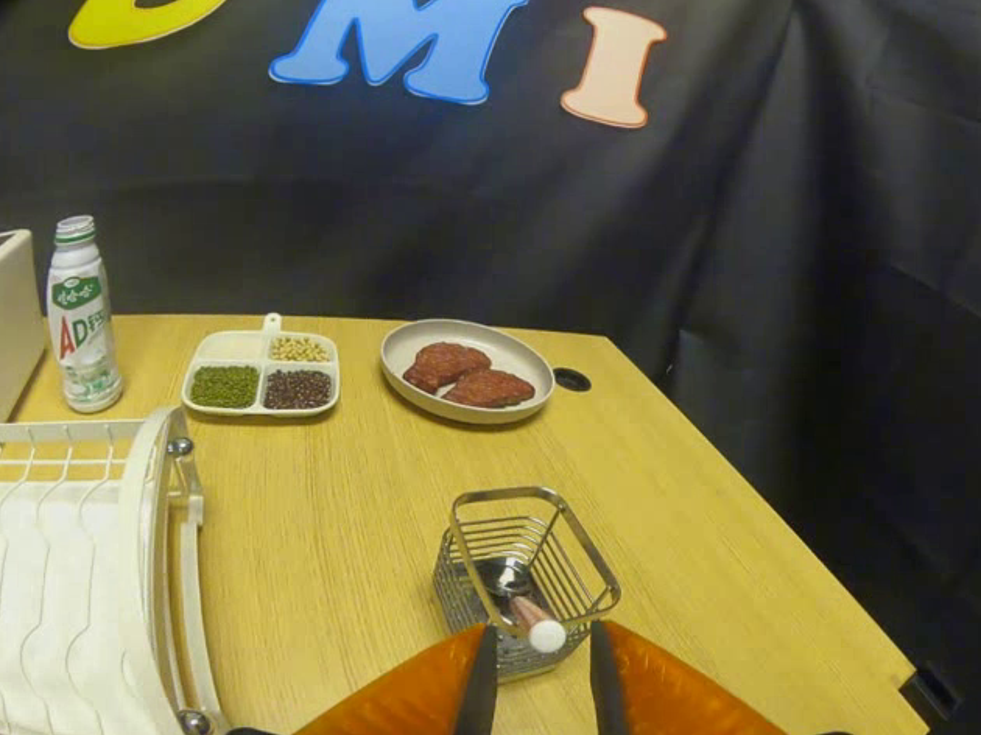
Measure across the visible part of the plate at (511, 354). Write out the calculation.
Actual span ≈ 19.7 cm
Edge pixels: (382, 351), (551, 393)
Span in the image = √((551 - 382)² + (393 - 351)²) = 174 px
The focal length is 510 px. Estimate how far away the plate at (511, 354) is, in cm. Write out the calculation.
Depth = focal length × actual span / span in the image = 510 × 19.7 / 174 = 57.7 cm
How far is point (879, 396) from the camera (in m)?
0.738
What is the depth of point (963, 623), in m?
0.582
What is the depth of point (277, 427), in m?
0.408
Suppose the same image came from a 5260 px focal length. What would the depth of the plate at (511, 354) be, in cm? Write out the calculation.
Depth = focal length × actual span / span in the image = 5260 × 19.7 / 174 = 595.5 cm
